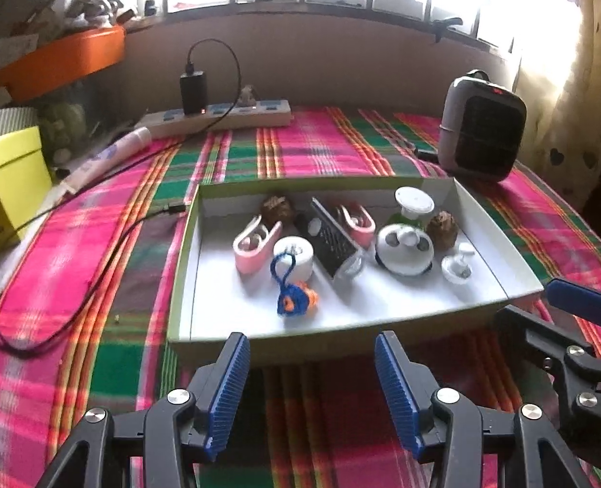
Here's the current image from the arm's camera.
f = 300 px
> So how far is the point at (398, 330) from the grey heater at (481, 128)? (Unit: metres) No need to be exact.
0.30 m
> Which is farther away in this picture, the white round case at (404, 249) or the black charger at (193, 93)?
the black charger
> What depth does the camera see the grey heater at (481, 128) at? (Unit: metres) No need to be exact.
0.30 m
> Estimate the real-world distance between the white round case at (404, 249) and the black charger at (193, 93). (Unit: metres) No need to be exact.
0.40 m
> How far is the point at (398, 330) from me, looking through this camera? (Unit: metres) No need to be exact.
0.15 m
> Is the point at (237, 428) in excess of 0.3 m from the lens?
nope
